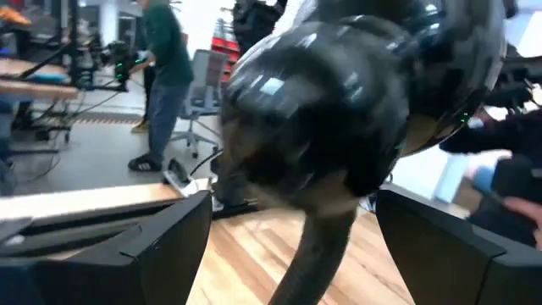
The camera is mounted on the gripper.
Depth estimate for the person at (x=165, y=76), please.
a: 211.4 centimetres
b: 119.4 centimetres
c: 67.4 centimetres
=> a
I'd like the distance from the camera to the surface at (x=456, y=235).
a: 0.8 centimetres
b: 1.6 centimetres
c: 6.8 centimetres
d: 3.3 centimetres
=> c
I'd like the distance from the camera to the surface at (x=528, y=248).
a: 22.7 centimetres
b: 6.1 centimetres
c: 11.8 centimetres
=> b
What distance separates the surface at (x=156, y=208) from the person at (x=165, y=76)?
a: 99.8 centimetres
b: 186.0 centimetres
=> b
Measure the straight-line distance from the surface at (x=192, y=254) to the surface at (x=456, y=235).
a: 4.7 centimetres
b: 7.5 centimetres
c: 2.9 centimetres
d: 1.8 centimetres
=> b
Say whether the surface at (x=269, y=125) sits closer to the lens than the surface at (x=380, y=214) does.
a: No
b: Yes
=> b
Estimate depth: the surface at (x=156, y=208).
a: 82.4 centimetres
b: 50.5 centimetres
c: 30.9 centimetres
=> b
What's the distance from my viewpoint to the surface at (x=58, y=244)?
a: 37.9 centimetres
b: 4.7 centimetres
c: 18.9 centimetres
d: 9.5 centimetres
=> a
